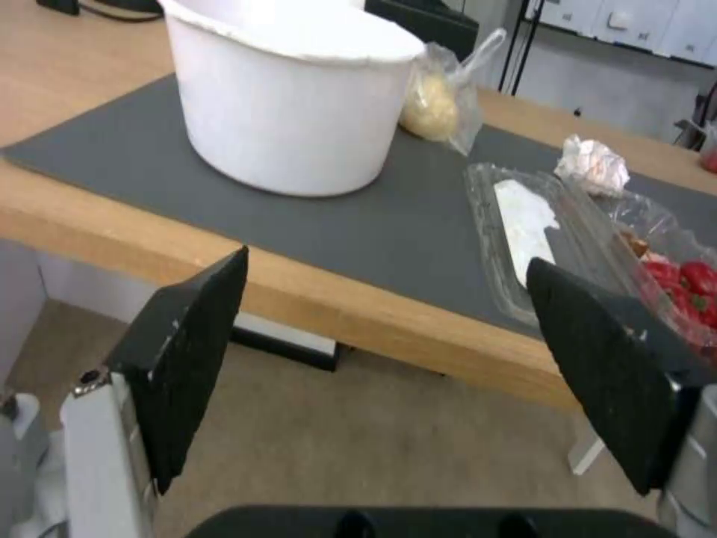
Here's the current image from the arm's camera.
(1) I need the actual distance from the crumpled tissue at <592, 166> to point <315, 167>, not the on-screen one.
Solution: roughly 0.346 m
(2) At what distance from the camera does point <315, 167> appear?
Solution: roughly 0.280 m
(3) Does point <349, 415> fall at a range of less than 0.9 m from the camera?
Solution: no
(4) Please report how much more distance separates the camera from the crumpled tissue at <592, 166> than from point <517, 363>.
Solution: roughly 0.200 m
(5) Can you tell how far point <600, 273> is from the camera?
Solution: roughly 0.288 m
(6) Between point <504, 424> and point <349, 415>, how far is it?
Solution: roughly 0.520 m
